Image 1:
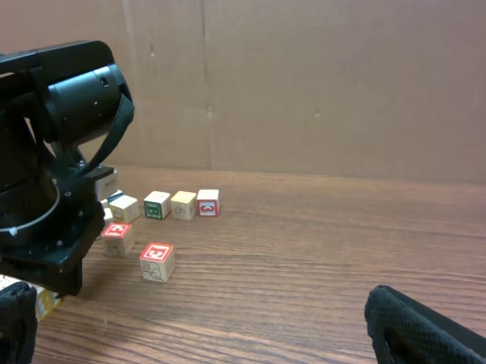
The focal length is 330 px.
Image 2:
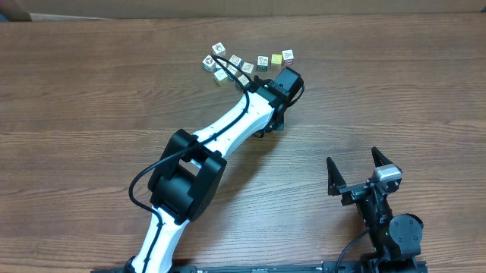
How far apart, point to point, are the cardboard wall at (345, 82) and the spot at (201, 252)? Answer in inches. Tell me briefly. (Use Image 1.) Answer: About 13.9 in apart.
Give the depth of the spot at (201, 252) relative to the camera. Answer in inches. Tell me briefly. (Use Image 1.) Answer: It's about 16.2 in away.
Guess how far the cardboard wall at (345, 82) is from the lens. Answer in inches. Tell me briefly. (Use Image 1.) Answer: It's roughly 21.3 in from the lens.
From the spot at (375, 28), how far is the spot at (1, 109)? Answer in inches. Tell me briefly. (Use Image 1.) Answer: I get 19.7 in.
